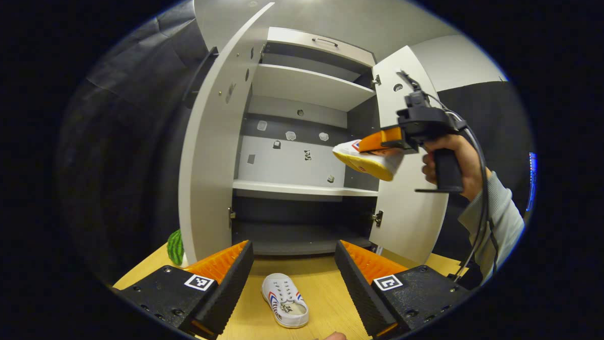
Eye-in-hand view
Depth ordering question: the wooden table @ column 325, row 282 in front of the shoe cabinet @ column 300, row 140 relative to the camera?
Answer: yes
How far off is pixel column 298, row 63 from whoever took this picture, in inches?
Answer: About 22.4 in from the camera.
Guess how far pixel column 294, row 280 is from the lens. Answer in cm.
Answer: Close to 37.2 cm.
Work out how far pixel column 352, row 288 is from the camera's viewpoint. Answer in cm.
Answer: Around 8.1 cm.
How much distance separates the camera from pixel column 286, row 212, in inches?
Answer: It's about 25.4 in away.
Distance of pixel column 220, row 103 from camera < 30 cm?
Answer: yes
